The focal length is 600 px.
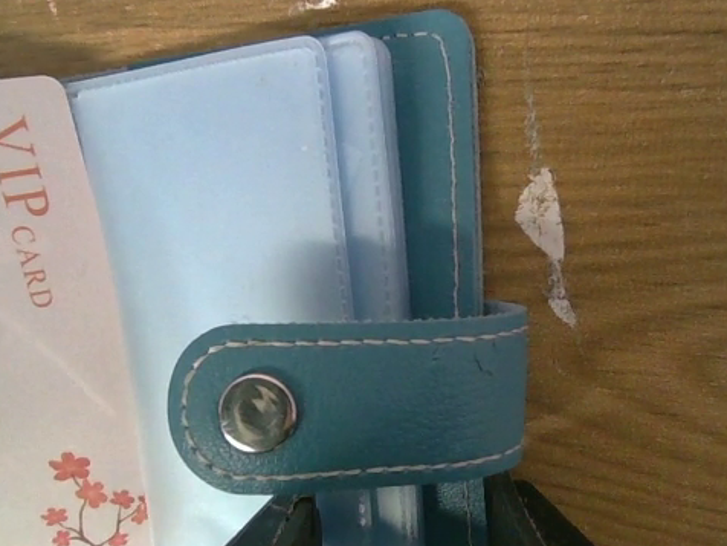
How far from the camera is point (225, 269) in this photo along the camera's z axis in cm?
9.4

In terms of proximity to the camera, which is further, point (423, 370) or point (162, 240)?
point (162, 240)

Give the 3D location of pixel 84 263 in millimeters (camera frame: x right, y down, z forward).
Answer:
(-47, -1, 105)

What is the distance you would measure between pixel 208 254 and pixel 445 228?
3.7 centimetres

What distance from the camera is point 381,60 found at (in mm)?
85

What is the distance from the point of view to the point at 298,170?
8.7cm

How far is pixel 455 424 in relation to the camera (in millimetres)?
74

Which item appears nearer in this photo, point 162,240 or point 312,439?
point 312,439

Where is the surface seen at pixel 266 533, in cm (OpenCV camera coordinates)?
(-1.2, 3.3, 7.4)

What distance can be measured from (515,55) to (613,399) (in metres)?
0.052

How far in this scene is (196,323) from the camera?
98mm

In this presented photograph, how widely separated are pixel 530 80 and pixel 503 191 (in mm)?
16

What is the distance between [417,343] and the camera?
2.90 inches

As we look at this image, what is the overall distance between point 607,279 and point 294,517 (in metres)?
0.055

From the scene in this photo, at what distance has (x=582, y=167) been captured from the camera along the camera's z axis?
8.3cm

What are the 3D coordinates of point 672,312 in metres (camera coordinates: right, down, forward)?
(0.043, 0.006, 0.081)

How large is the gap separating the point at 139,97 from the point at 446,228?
52 mm

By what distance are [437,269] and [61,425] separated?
7.1 centimetres

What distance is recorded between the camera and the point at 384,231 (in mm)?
86

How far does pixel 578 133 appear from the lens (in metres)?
0.083
